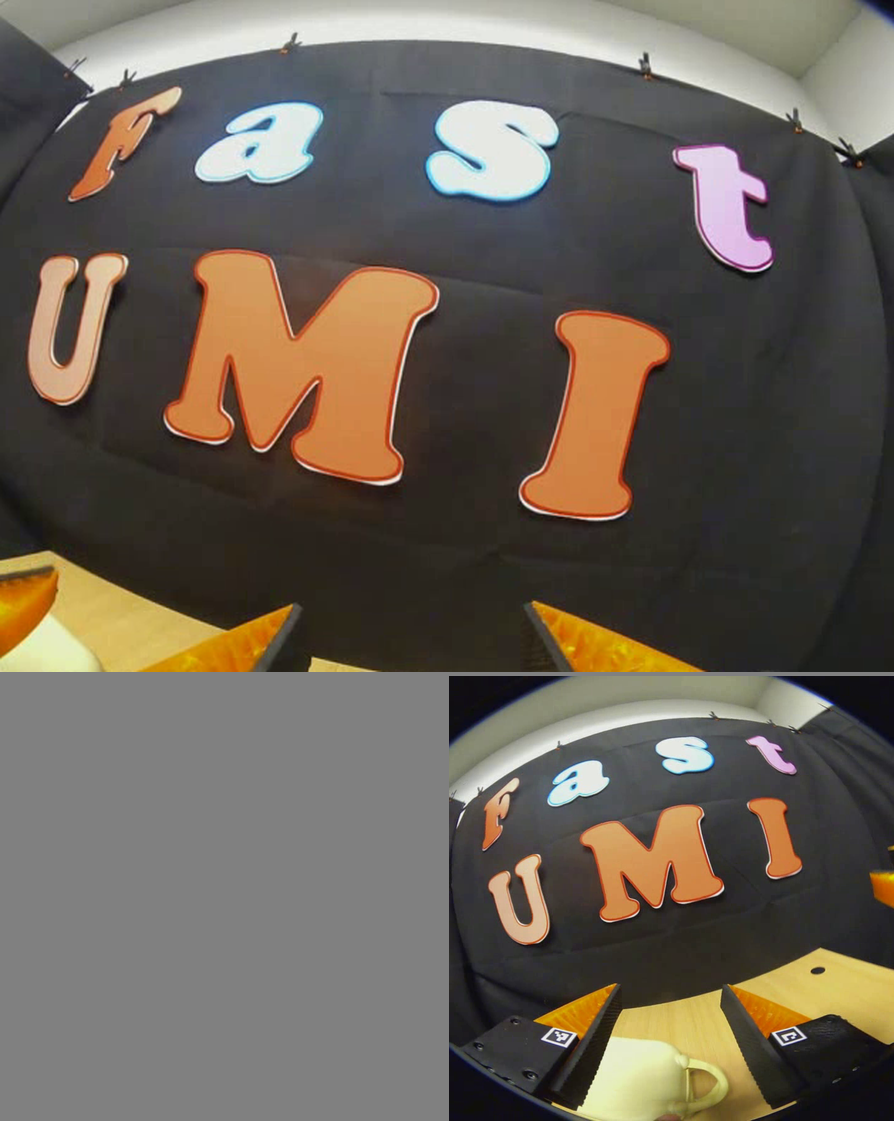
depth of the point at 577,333 About 577 millimeters from the camera.
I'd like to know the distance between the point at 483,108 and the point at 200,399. Roughly 681 millimeters.
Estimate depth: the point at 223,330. I'd say 583 millimeters.
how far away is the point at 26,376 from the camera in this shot Estimated at 581 millimeters.
